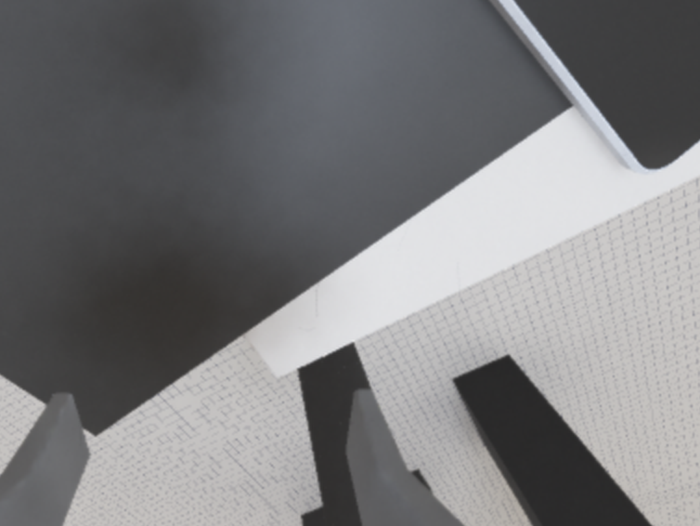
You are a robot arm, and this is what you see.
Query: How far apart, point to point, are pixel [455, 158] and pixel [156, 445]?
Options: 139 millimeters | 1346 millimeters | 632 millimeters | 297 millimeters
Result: 1346 millimeters
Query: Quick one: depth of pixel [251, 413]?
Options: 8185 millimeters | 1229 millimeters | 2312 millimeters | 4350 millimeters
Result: 1229 millimeters
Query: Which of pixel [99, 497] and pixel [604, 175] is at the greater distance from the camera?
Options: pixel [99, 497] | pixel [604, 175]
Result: pixel [99, 497]
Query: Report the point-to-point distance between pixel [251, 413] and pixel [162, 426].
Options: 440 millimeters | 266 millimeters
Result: 266 millimeters
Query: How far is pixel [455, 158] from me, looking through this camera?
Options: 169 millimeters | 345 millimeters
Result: 169 millimeters
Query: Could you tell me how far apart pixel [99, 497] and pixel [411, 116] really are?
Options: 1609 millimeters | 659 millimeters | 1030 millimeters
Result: 1609 millimeters
